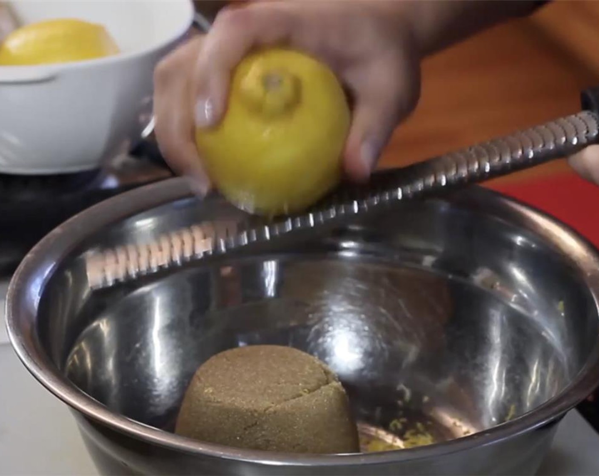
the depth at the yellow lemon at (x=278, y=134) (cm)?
54.2 centimeters.
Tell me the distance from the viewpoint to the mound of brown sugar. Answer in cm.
55.6 centimeters.
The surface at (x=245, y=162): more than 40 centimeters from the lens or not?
Yes.
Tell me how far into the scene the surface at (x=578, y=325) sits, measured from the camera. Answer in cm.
56.1 centimeters.
